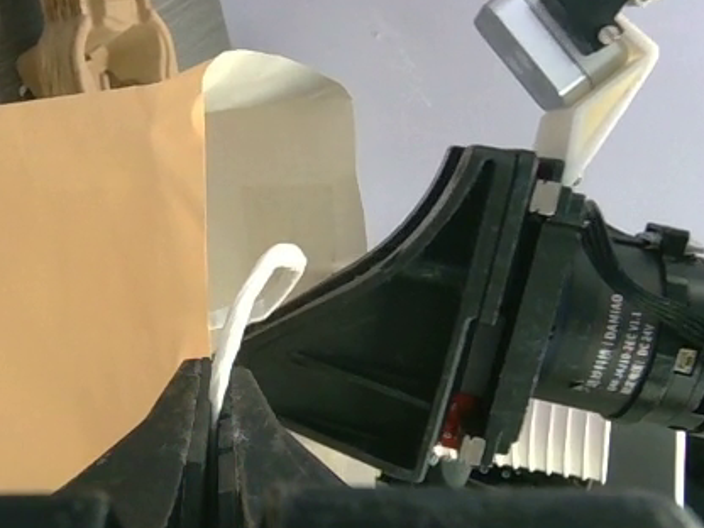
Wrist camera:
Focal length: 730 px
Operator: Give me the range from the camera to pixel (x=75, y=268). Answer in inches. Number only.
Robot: 8.2
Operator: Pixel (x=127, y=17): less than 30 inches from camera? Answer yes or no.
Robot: yes
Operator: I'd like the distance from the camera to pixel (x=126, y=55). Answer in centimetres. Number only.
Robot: 49.6
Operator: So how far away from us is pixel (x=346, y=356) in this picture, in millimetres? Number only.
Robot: 239
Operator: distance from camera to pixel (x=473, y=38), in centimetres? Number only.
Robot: 70.2
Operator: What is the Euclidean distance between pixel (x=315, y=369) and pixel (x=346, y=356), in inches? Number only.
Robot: 0.4
